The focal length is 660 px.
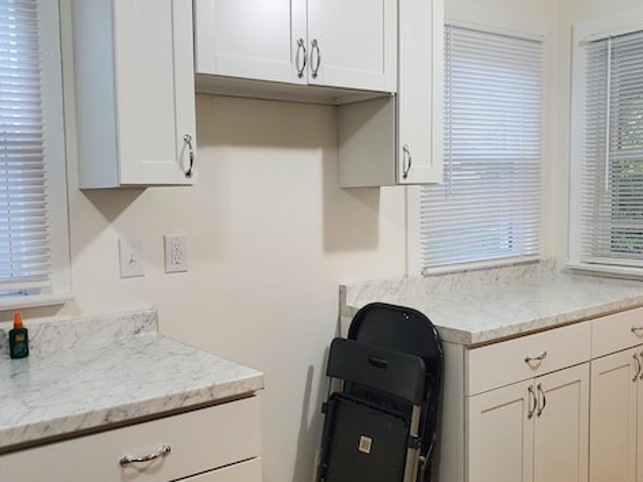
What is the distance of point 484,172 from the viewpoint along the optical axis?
3.19m

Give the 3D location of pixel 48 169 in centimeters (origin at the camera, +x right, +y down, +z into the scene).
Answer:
(-83, -22, 200)

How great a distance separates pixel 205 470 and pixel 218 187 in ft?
3.40

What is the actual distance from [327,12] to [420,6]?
43 centimetres

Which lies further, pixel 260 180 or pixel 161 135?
pixel 260 180

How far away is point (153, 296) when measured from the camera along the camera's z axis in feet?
7.27

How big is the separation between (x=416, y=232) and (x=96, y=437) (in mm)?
1768

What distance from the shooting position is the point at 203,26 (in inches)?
75.2

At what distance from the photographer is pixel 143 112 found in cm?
182

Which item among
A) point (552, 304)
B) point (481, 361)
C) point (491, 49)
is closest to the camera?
point (481, 361)

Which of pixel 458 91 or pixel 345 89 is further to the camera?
pixel 458 91

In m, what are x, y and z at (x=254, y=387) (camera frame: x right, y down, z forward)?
(-0.17, 0.38, 1.71)

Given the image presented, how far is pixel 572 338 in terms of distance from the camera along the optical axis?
2.51 meters

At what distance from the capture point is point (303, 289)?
2578 mm

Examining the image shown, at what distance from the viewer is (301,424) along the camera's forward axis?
261 cm

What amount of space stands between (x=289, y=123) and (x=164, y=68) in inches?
29.1

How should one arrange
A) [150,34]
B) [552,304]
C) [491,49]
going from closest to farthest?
[150,34] < [552,304] < [491,49]

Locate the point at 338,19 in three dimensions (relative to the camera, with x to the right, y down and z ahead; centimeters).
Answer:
(6, -74, 222)

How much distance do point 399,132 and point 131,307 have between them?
112 cm

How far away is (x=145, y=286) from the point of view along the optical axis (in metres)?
2.20

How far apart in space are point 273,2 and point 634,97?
6.47 ft

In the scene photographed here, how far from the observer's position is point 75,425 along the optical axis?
56.5 inches

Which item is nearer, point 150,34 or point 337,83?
point 150,34
